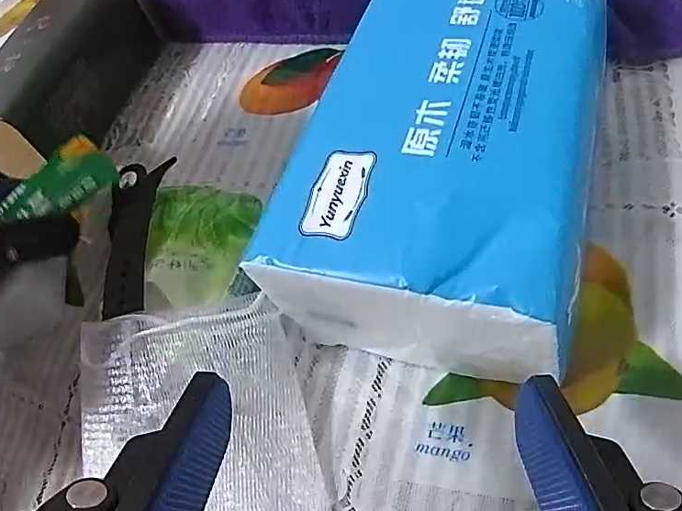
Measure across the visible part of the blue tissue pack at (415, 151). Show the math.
True size ≈ 8.6 cm
Edge pixels: (301, 136), (591, 176)
Size in pixels = sqrt((591 - 301)^2 + (176 - 136)^2) = 293 px
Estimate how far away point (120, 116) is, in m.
0.296
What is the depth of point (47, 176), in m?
0.218
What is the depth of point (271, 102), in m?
0.269
